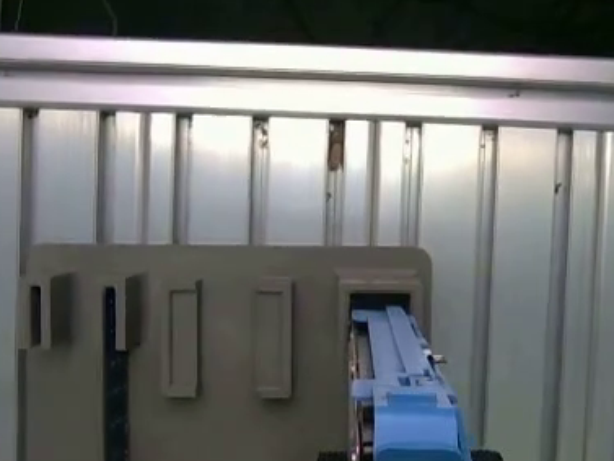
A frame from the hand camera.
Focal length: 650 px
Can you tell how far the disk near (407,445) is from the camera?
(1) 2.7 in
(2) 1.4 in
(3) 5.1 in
(3) 5.1 in
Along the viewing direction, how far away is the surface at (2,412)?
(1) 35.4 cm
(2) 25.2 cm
(1) 35.4 cm
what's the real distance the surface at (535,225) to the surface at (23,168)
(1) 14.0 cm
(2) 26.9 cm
(2) 26.9 cm
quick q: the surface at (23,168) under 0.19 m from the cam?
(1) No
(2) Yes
(1) No
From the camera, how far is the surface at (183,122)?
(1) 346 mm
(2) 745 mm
(1) 346 mm
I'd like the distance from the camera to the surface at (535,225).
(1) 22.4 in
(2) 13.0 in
(2) 13.0 in
